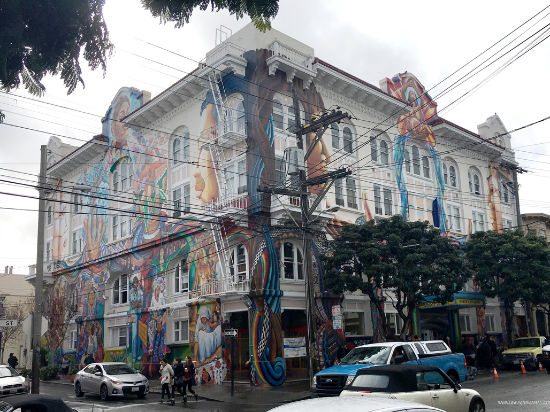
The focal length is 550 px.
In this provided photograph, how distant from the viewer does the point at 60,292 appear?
1731 inches

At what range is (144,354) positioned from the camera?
108 ft

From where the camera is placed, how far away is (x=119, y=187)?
38.3 m

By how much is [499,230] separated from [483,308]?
19.7ft

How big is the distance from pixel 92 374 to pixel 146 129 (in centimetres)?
1761

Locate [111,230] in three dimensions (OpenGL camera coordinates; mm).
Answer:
(-11508, -1726, -38728)

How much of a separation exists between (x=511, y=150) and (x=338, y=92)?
73.7 feet

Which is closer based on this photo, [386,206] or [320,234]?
[320,234]

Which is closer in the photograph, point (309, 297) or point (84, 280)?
point (309, 297)

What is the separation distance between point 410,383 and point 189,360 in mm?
13116

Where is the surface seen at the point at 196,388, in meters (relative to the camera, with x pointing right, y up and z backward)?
(-3.61, -8.39, -25.22)

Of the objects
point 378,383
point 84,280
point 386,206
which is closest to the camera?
point 378,383

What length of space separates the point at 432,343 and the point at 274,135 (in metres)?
13.8

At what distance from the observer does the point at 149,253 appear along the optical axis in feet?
112

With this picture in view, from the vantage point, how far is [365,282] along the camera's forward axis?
2632 cm

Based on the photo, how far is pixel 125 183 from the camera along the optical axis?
37.9 meters

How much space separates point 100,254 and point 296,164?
70.1ft

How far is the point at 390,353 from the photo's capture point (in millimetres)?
16710

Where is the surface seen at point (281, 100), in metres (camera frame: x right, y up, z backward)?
(0.35, 5.59, -28.94)

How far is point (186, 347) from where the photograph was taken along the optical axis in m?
29.7

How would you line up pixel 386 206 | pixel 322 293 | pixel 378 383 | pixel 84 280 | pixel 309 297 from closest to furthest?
pixel 378 383 → pixel 309 297 → pixel 322 293 → pixel 386 206 → pixel 84 280

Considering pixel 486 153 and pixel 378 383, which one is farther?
pixel 486 153

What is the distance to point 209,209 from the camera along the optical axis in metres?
28.3
